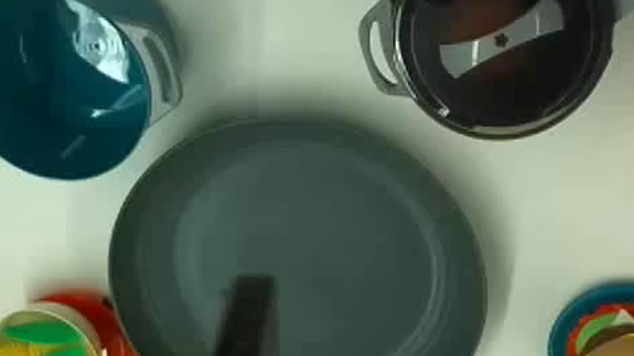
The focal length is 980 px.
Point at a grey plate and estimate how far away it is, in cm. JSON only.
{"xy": [286, 198], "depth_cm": 64.9}
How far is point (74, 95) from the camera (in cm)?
63.9
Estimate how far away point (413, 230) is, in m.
0.649
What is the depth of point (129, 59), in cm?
62.2
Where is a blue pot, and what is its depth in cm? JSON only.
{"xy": [55, 78], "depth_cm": 63.5}
